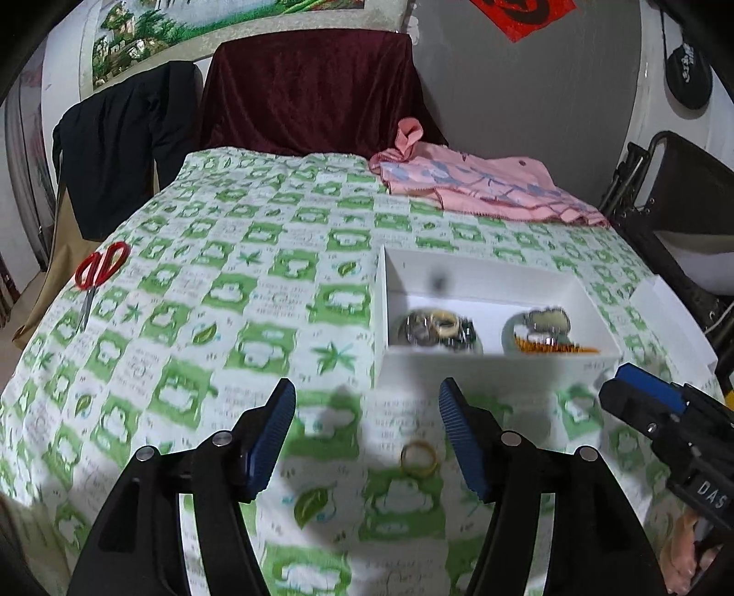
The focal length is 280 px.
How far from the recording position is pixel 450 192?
35.6cm

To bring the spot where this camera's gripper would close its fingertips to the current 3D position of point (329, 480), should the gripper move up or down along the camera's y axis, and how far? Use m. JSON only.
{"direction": "down", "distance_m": 0.051}

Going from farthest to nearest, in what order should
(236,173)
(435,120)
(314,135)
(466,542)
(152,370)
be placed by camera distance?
(435,120) → (314,135) → (236,173) → (152,370) → (466,542)

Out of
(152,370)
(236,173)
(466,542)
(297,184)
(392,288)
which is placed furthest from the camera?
(236,173)

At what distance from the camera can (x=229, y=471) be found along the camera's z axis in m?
0.062

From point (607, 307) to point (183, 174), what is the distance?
73.3cm

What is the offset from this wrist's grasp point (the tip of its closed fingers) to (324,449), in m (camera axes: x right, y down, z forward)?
(-0.023, 0.038, 0.007)

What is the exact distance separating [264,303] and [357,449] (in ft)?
0.423

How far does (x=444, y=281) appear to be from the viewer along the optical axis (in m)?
0.221

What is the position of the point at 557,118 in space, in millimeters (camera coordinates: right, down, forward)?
(544, -562, 532)

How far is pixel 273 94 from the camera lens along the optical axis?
408 millimetres

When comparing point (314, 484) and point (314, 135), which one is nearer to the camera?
point (314, 484)

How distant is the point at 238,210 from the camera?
319 mm

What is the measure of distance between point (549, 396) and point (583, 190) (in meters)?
0.890

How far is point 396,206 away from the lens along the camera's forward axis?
0.344 m

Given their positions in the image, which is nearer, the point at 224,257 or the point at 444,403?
the point at 444,403

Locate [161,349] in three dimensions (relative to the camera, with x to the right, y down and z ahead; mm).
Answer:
(-152, 26, 165)

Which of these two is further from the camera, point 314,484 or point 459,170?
point 459,170

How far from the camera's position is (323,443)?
14.0 centimetres

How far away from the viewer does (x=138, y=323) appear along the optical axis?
0.178 metres

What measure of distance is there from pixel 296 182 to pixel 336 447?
0.375m

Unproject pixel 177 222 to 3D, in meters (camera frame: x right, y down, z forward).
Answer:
(-0.251, -0.119, 0.296)

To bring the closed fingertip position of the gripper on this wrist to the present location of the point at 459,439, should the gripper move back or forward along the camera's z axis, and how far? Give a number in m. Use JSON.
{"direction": "back", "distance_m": 0.043}

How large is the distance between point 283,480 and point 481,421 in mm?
103

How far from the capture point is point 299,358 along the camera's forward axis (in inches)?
6.99

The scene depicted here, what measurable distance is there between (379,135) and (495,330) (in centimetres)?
43.9

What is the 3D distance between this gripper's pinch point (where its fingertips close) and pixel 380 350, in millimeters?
25
